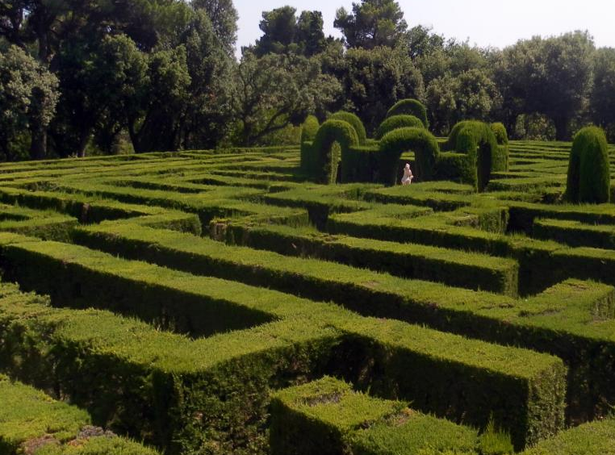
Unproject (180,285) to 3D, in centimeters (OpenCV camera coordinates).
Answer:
(-165, 76, 941)

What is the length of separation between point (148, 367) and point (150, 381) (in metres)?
0.15

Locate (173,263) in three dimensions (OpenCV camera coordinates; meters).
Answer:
(-2.12, 0.57, 11.51)

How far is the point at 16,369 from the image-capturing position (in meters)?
8.35

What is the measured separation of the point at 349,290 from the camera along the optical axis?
9.32 metres

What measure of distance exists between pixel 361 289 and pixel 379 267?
1880 millimetres

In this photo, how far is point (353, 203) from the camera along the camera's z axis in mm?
15296

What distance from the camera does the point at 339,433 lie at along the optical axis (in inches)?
212

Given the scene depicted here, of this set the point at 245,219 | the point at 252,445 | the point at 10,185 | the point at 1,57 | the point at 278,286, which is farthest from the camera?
the point at 1,57

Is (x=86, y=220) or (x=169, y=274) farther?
(x=86, y=220)

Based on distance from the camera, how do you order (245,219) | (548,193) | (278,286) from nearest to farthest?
(278,286)
(245,219)
(548,193)

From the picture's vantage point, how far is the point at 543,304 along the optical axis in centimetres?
825

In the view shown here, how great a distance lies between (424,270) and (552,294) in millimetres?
2322

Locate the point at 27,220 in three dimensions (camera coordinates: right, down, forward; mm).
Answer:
(-5483, -144, 14306)

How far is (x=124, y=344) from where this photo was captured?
7307mm

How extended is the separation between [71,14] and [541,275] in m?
33.8

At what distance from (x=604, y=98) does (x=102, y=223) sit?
41.2 meters

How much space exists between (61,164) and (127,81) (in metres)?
8.83

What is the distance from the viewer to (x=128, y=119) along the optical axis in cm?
4090

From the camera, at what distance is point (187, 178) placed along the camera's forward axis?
863 inches

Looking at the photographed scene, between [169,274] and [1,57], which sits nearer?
[169,274]

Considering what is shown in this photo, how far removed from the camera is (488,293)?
891cm

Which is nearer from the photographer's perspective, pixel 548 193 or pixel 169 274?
pixel 169 274
